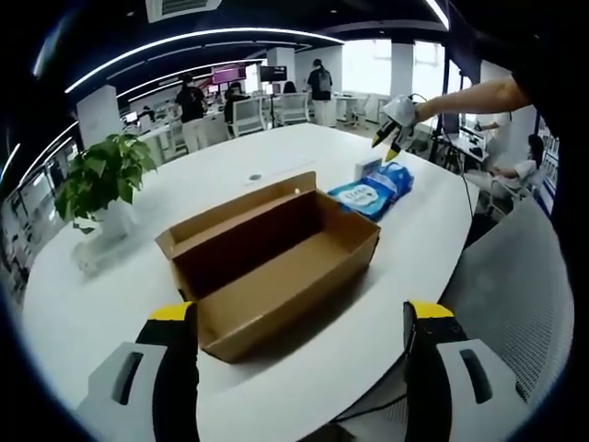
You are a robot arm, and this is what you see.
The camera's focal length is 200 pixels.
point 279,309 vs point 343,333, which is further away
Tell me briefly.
From the camera's viewpoint, the farther of point 279,309 and point 343,333 is point 343,333.
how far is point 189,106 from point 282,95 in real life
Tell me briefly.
As the crow flies, point 282,95 to point 189,106 is 156.0 cm.
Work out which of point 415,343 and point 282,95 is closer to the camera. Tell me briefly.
For point 415,343 versus point 282,95, closer to the camera is point 415,343.
